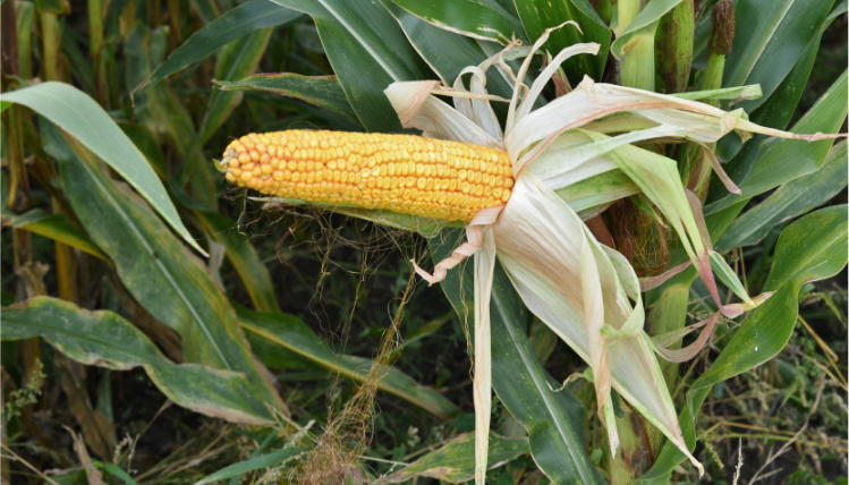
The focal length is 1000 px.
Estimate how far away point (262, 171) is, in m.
0.519
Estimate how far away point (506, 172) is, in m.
0.597
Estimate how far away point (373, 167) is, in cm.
54.8
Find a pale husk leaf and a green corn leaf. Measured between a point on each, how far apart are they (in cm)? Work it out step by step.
Pale husk leaf: pixel (561, 296), depth ≈ 62.4 cm
Green corn leaf: pixel (772, 317), depth ≈ 61.1 cm
Gap in the image plane ≈ 12.7 cm
Depth gap = 62.4 - 61.1 = 1.3 cm
Distance = √(gap in the image plane² + depth gap²) = √(12.7² + 1.3²) = 12.8 cm
